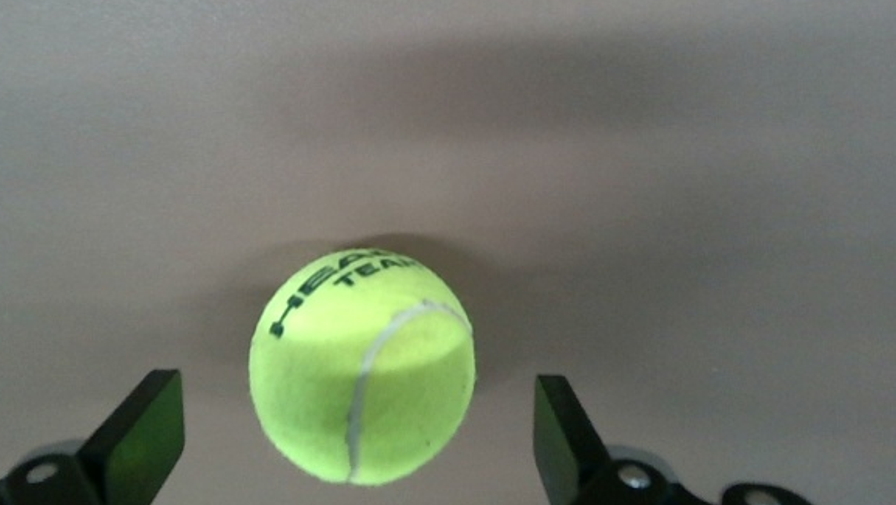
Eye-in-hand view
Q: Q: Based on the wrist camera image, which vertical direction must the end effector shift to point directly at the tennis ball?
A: up
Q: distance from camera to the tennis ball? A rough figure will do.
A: 6 inches
